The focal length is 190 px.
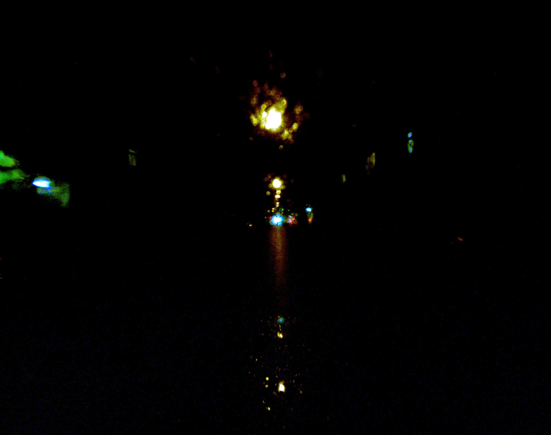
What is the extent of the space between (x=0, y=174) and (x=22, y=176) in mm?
652

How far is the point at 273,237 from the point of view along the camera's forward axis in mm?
16793

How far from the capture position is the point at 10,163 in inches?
335

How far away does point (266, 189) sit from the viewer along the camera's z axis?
184 feet

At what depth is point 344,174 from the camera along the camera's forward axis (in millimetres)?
24270

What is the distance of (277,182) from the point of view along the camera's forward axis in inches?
1541

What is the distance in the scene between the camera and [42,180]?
32.5 ft

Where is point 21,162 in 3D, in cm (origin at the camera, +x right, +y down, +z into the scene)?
(-1182, -263, 897)

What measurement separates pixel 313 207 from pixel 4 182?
40.9m

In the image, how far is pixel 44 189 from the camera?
12.1 m

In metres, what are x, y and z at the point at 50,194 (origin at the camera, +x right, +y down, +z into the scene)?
(-13.98, -1.54, 11.97)

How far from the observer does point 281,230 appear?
25.5 m

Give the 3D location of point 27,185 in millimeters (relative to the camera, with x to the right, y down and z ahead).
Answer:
(-12158, -1648, 9436)

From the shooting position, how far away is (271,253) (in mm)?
9669
